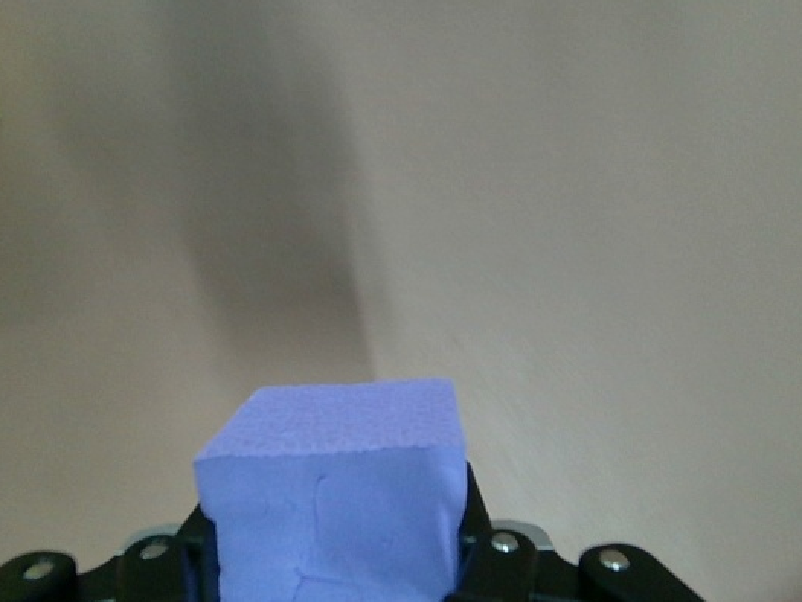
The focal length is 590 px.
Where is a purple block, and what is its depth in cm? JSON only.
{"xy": [333, 485], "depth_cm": 12.2}
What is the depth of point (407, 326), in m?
0.299
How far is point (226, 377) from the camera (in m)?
0.297
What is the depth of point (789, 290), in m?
0.303
